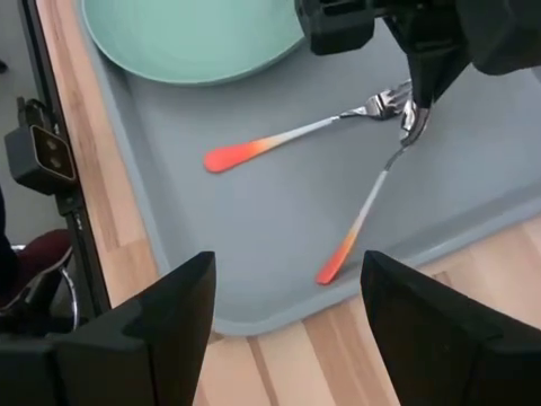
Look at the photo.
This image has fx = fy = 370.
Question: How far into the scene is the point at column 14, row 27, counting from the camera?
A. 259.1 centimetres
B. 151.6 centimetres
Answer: B. 151.6 centimetres

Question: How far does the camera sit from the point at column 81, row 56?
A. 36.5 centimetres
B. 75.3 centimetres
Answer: A. 36.5 centimetres

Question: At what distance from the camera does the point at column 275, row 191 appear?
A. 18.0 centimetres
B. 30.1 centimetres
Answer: B. 30.1 centimetres

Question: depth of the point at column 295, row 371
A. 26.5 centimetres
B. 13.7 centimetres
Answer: A. 26.5 centimetres

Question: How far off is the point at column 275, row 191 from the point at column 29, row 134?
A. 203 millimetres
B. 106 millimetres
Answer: A. 203 millimetres

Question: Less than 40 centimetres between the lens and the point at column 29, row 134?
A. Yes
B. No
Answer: A. Yes

